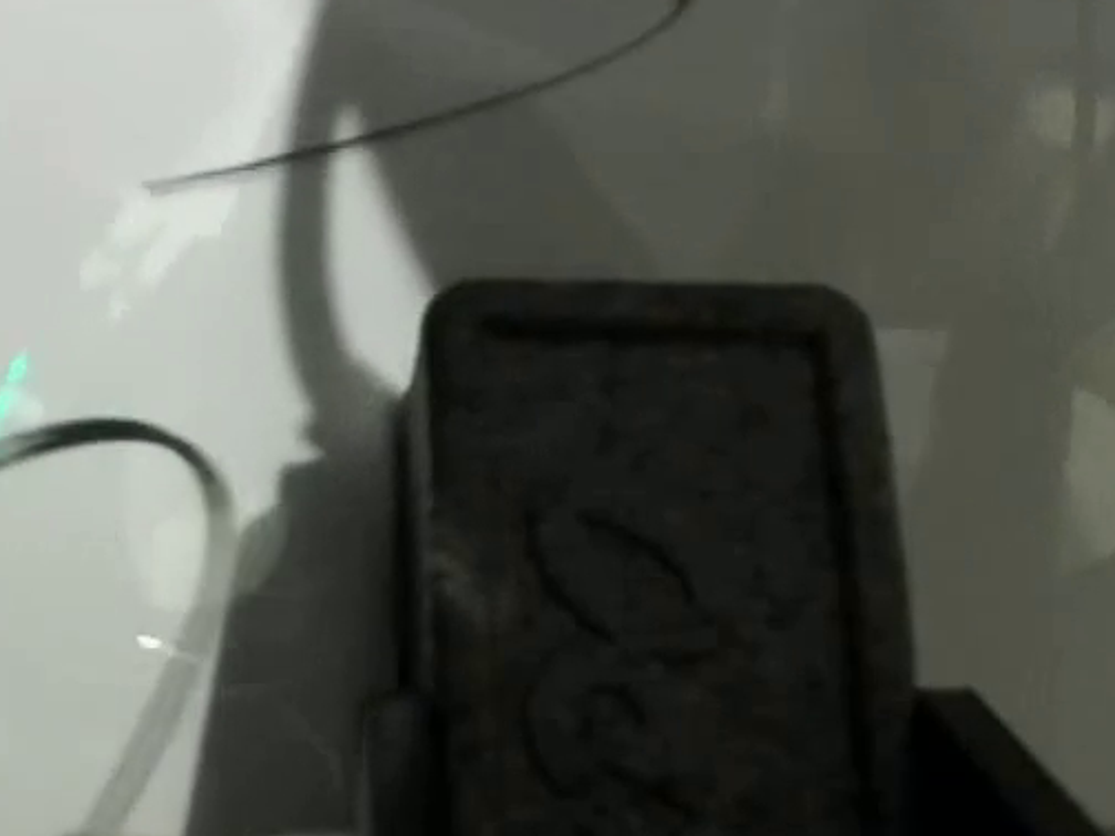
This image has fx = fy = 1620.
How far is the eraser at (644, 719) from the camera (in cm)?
15.8
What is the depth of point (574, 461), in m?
0.167
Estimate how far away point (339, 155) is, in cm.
22.0
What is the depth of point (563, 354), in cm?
17.4
